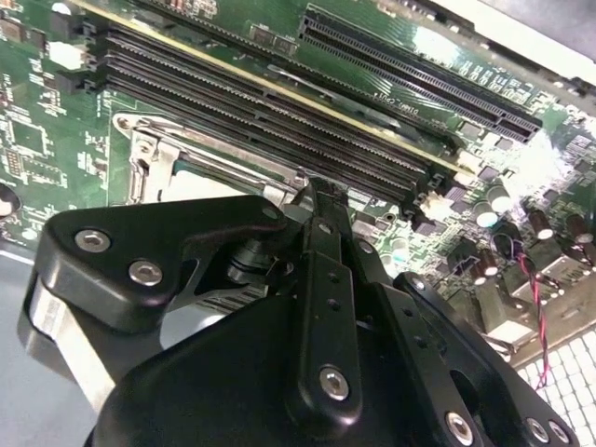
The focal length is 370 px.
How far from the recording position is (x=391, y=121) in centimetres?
14.2

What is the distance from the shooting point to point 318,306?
0.078 metres

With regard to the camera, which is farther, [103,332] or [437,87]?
[437,87]

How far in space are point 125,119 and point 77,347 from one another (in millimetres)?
120

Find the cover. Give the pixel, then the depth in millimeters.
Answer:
(158, 154), 161 millimeters

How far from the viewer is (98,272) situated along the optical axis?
6.4 cm

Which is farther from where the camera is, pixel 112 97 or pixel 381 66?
pixel 112 97

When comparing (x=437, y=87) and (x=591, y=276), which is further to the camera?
(x=591, y=276)

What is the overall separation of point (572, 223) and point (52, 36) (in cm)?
22.4

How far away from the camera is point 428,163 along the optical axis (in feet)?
0.479

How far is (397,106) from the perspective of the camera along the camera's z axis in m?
0.138

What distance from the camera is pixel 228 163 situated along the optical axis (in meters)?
0.163

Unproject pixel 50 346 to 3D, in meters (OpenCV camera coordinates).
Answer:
(-0.050, 0.026, 0.075)

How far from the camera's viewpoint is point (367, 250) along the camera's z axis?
127 millimetres

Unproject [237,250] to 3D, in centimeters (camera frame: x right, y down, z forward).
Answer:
(-1.7, 0.8, 10.7)

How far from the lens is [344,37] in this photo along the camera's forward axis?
117 mm

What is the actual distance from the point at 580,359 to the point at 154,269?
0.171 meters

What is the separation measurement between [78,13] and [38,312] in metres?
0.101
